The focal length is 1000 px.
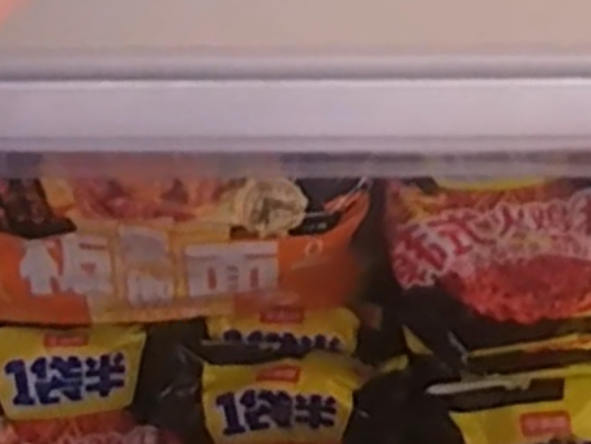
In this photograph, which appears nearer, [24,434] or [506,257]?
[506,257]

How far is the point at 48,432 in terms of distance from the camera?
2.044ft

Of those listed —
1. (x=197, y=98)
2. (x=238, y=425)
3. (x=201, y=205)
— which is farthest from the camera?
(x=238, y=425)

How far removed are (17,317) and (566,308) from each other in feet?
1.071

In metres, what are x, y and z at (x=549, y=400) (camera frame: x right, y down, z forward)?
(0.146, 0.102, 0.574)

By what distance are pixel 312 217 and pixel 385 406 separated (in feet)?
0.405

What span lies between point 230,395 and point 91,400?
93 mm

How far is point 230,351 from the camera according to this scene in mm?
622

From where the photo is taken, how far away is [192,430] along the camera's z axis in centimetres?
60.5

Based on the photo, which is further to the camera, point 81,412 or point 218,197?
point 81,412

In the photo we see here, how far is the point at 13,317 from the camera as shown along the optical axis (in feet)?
2.019

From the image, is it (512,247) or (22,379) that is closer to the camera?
(512,247)

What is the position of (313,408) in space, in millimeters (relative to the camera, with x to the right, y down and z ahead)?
(11, 110, 592)

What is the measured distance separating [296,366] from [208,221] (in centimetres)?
11.6

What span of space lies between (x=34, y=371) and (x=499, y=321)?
28.3 cm

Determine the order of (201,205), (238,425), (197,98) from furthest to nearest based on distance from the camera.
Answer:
1. (238,425)
2. (201,205)
3. (197,98)

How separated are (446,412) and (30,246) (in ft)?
0.845

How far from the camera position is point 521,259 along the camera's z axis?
21.45 inches

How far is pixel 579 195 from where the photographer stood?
577 mm

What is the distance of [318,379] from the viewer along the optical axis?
589 millimetres

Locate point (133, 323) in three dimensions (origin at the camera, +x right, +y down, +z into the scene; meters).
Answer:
(-0.101, 0.063, 0.622)

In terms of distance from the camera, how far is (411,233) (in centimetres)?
55.8

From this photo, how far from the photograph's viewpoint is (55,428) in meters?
0.624
